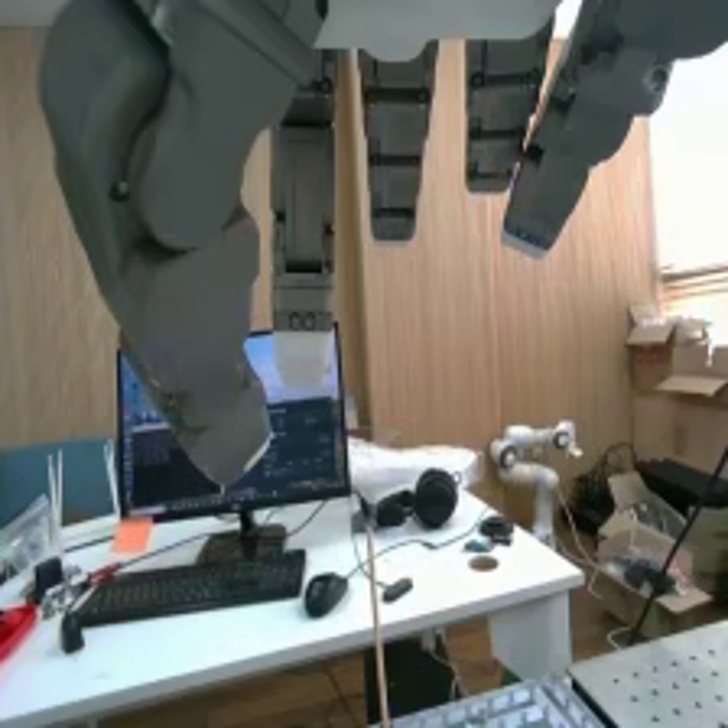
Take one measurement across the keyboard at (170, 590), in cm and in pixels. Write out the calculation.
True span ≈ 43.2 cm
Endpoints: (87, 603), (303, 572)
Span in the image = √((303 - 87)² + (603 - 572)²) = 218 px
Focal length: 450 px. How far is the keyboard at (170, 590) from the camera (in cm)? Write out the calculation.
Depth = focal length × true span / span in the image = 450 × 43.2 / 218 = 89.2 cm
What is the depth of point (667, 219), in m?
3.088
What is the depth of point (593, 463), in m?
3.003
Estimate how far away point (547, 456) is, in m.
2.927
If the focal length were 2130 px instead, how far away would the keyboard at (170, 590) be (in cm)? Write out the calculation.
Depth = focal length × true span / span in the image = 2130 × 43.2 / 218 = 422.1 cm
